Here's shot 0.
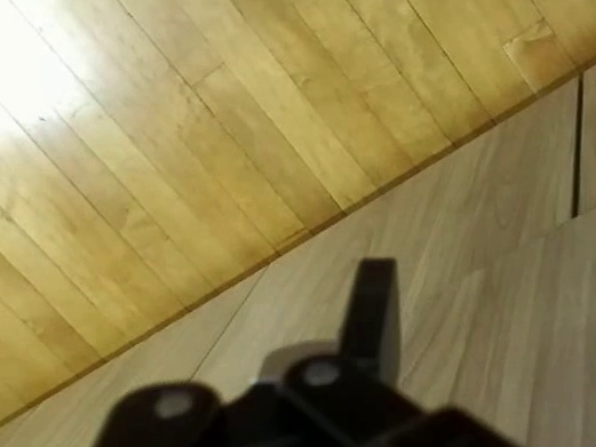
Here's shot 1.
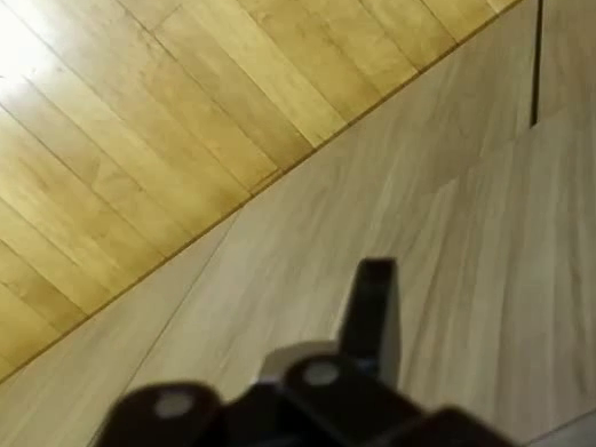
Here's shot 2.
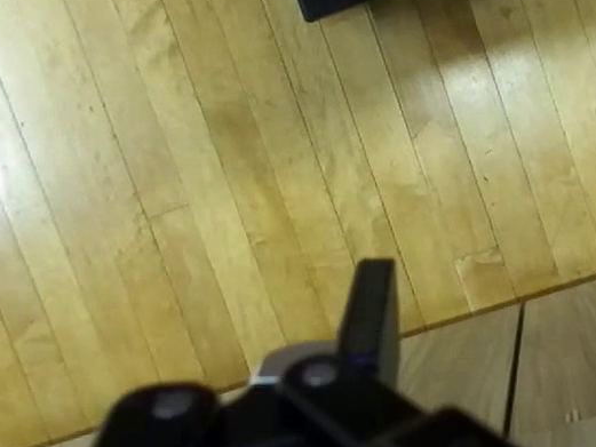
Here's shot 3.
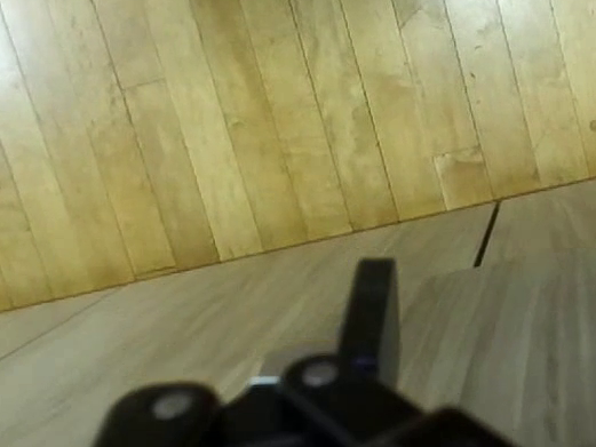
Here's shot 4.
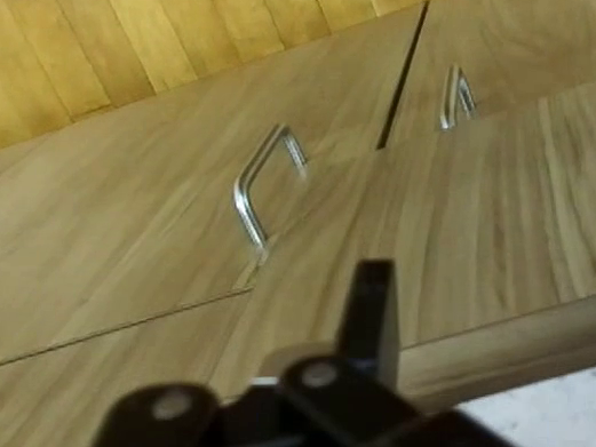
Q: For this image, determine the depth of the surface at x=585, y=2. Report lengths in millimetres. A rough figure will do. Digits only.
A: 598
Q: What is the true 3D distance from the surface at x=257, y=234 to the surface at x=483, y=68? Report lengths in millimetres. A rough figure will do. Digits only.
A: 230
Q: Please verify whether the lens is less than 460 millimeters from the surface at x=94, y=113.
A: no
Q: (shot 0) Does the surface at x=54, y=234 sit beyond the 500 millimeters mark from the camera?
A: yes
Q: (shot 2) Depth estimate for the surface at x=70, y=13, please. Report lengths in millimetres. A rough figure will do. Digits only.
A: 1077
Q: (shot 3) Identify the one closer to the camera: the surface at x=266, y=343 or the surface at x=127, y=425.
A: surface at x=127, y=425
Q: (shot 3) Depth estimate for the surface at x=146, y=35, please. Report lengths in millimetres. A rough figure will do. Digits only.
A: 1030
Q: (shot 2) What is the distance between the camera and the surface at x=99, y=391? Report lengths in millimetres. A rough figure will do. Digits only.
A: 1145
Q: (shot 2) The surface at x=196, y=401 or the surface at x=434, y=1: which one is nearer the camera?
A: surface at x=196, y=401
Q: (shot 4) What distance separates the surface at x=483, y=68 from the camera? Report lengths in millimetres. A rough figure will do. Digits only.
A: 555
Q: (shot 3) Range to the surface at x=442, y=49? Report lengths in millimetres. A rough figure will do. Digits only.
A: 926
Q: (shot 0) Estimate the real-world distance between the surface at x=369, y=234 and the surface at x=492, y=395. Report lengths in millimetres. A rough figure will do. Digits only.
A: 448
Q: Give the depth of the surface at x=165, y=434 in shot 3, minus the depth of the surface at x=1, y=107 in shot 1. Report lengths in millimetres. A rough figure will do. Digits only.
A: -1053
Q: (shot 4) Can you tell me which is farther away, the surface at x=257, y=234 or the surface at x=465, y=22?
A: surface at x=465, y=22
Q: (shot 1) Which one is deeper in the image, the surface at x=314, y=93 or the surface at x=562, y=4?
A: surface at x=314, y=93
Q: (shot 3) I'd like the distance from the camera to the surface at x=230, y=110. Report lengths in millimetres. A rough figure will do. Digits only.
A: 1019
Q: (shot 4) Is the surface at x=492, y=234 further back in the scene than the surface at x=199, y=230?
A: no
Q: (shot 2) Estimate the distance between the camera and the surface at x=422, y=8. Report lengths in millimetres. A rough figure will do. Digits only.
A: 946
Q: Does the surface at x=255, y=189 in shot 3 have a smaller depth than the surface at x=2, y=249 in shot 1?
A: yes
